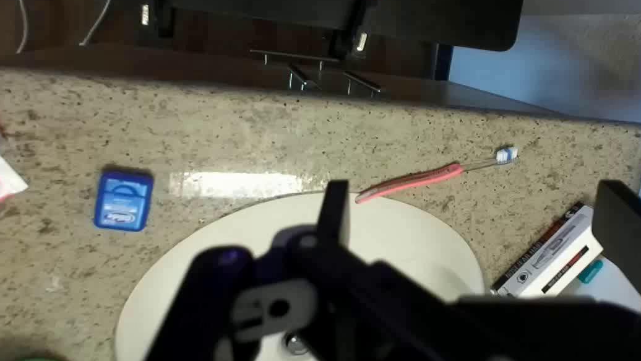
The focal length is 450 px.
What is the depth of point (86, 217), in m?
0.406
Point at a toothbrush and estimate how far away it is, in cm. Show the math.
Location: (434, 176)
Opposite edges: (356, 197), (517, 152)
Apparent span = sqrt((517 - 356)**2 + (197 - 152)**2) = 167 px
Physical span ~ 19.7 cm
Distance from the camera = focal length * physical span / apparent span = 450 * 19.7 / 167 = 53.1 cm
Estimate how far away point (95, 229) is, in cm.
41.1
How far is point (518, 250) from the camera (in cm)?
57.8
